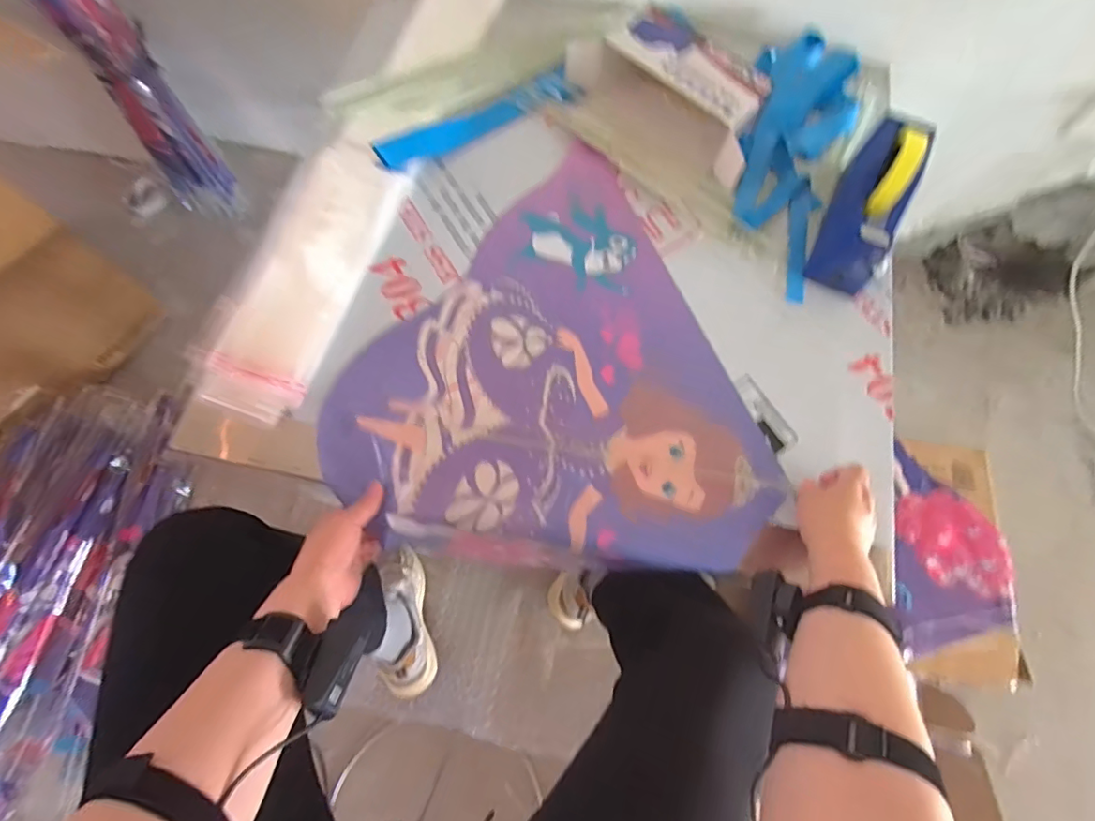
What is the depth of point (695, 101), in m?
0.668
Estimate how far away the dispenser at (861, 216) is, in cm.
63.9
